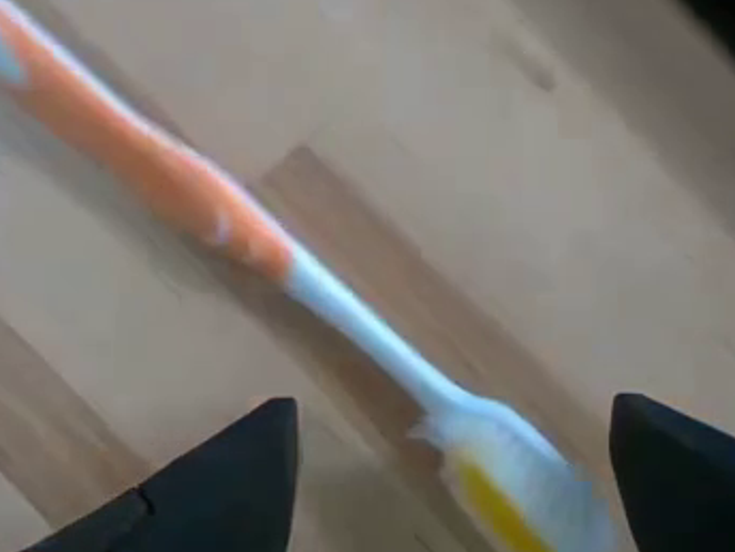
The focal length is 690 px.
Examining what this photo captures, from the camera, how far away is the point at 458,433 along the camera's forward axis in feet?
0.36

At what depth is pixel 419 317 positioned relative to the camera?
0.12 m

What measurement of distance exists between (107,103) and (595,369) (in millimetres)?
91

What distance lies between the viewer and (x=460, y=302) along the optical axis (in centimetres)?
11.5

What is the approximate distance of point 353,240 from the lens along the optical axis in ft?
0.38

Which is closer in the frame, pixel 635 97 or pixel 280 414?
pixel 280 414

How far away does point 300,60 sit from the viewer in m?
0.12

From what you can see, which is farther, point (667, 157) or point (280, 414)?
point (667, 157)

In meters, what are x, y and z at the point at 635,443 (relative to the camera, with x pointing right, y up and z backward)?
(0.037, -0.023, -0.093)

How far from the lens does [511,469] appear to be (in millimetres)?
106

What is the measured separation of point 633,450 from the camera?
3.68 inches

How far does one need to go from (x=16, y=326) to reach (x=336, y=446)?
0.177ft

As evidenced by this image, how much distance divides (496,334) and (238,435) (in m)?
0.05

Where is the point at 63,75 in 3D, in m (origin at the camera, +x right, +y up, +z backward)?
(-0.049, 0.032, -0.114)

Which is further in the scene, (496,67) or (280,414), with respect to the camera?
(496,67)

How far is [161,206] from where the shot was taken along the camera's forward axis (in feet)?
0.37

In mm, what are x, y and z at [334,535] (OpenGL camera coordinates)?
(-5, -41, -108)

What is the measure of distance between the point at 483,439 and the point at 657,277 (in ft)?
0.14

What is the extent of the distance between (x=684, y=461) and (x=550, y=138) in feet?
0.20

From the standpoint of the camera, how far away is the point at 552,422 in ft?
0.37

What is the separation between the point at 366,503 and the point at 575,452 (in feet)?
0.12
